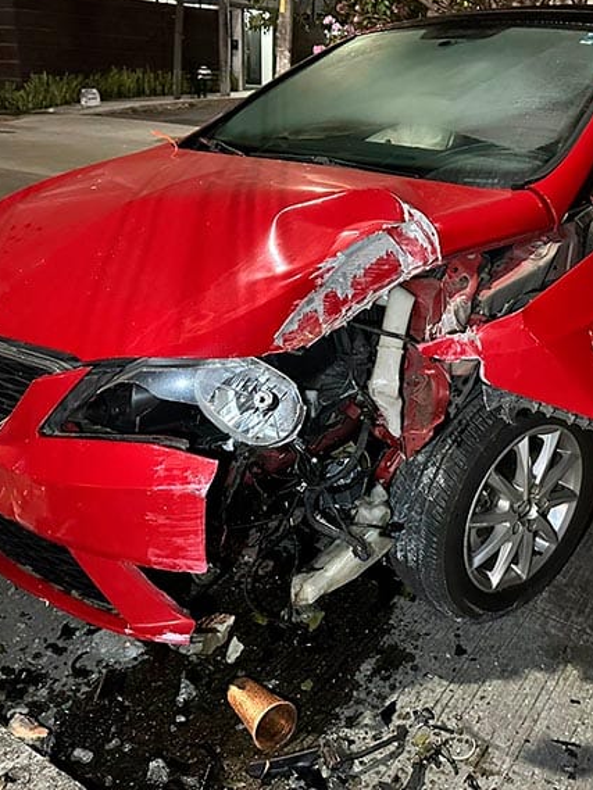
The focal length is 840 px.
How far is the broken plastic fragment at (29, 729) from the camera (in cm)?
191.1
